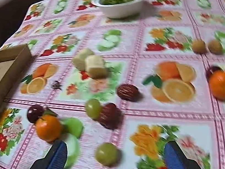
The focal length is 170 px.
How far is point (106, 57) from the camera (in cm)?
30.6
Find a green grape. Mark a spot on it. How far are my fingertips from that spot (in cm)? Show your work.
Where the fingertips would meet: at (116, 145), depth: about 12.9 cm
Green grape: at (107, 154), depth: about 16.3 cm
Ahead = object depth - fingertip depth = 16.3 - 12.9 = 3.4 cm
Right of the fingertips: about -0.9 cm
Down from the fingertips: about 1.9 cm
Total distance = sqrt(ahead^2 + right^2 + down^2) = sqrt(3.4^2 + (-0.9)^2 + 1.9^2) = 4.0 cm
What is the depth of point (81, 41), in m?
0.37
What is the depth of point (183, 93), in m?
0.22
